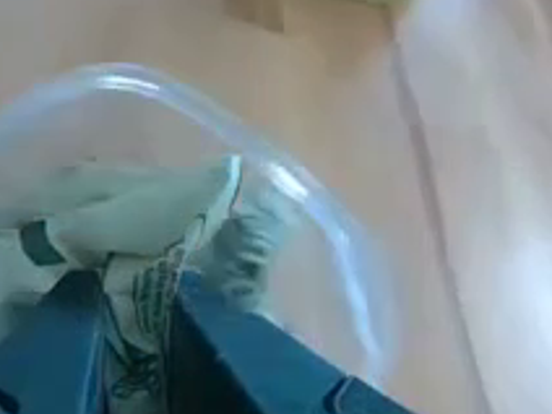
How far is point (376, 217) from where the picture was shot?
0.276 m

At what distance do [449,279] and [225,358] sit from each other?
0.654 feet

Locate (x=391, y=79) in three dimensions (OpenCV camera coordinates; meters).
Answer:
(0.039, -0.046, 0.321)

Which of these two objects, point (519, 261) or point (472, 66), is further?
point (472, 66)

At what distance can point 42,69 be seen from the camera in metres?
0.242

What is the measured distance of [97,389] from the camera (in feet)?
0.253

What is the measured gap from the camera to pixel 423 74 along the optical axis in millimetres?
330

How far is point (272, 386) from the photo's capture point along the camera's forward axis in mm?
78

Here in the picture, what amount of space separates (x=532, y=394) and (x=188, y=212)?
0.178 m

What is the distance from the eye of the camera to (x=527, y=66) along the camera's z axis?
1.204 feet

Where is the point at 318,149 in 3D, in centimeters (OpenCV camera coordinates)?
(1.2, -1.8, 28.0)

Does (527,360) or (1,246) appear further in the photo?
(527,360)

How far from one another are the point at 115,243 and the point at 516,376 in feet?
0.597

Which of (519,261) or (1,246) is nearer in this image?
(1,246)

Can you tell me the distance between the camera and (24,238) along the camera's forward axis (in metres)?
0.147

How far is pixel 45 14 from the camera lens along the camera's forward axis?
0.255 metres

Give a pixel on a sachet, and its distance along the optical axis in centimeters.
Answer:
[160, 261], 11.4 centimeters
